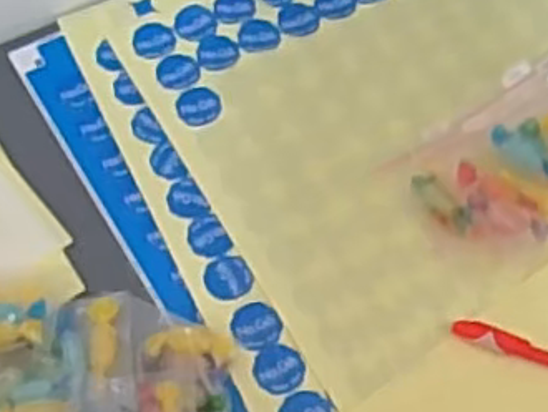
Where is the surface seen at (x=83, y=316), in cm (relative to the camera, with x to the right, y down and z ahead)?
(-10.4, 6.1, 55.5)

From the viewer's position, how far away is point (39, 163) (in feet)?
2.004

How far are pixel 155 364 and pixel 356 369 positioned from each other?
0.108 meters

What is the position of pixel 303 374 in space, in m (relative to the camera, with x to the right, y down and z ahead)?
(0.016, 0.092, 0.550)

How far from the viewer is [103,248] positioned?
58.3 cm

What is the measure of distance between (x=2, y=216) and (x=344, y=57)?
234 mm

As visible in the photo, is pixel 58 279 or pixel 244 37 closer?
pixel 58 279

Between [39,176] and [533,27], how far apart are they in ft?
1.078

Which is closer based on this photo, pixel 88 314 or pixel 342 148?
pixel 88 314

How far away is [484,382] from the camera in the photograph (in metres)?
0.539

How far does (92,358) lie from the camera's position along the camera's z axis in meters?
0.545

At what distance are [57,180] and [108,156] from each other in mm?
34

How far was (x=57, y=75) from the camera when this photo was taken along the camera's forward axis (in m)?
0.642

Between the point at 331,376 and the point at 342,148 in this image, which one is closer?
the point at 331,376

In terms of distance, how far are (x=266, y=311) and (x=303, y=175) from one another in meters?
0.090

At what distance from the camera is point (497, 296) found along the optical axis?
570 millimetres

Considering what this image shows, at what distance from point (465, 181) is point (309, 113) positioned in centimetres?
10.8

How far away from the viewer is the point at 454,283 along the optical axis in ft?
1.888

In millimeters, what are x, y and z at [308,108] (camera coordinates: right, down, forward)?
(21, -61, 631)

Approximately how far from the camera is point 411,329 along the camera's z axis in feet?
1.833

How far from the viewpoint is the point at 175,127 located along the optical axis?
623 millimetres
